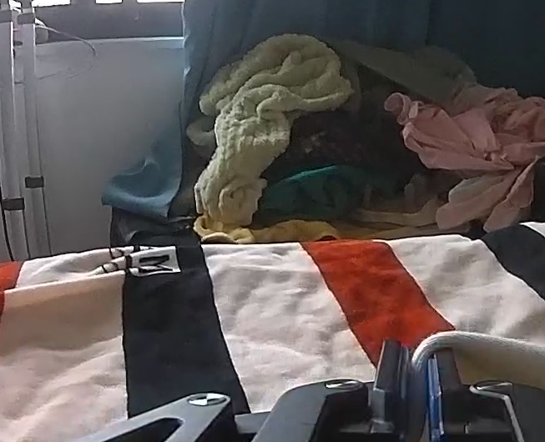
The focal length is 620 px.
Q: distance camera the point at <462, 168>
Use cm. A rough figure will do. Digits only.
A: 138
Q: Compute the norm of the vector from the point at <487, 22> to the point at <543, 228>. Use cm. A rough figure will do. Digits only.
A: 138
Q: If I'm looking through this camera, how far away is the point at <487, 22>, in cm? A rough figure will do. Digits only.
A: 191
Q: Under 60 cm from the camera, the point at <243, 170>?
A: no
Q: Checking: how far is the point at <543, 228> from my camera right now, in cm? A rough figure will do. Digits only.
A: 75
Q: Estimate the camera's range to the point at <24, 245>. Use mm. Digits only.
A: 1431
